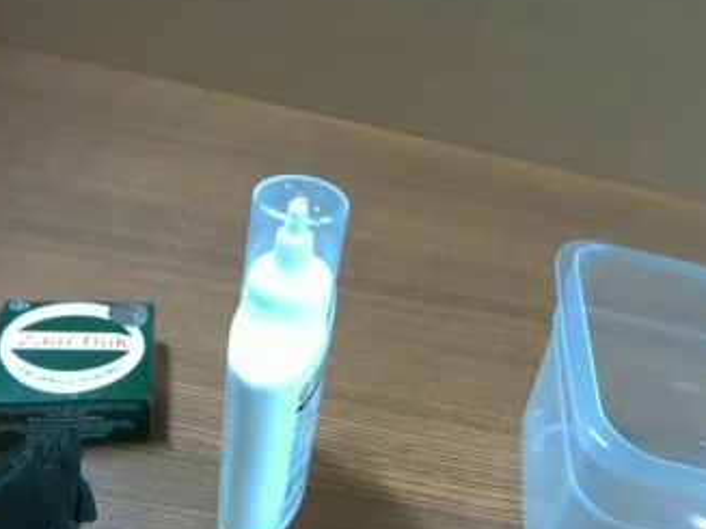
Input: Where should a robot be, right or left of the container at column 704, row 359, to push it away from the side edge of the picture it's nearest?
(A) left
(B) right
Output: (B)
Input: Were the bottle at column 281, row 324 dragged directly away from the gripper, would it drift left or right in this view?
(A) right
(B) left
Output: (B)
